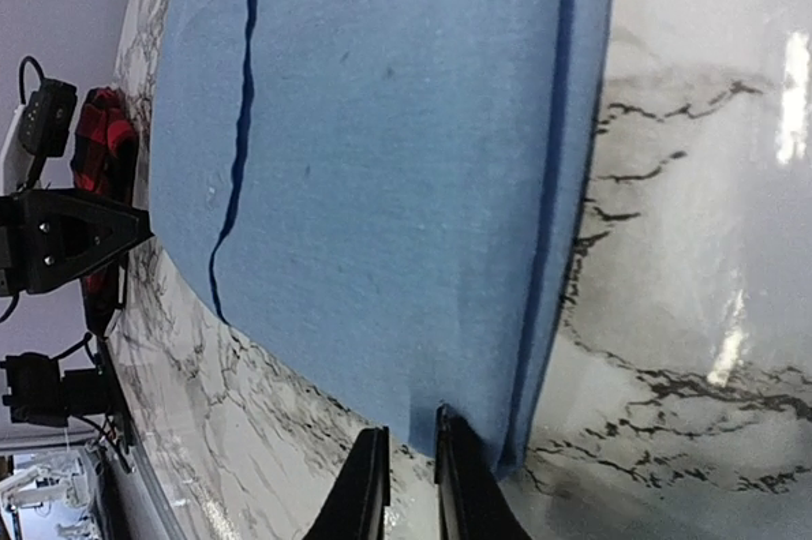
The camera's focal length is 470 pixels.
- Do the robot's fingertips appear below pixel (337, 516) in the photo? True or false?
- False
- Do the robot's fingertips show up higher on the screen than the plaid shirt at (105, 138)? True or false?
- False
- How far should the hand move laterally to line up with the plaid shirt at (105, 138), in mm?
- Left by 286 mm
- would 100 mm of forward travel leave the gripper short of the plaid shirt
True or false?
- True
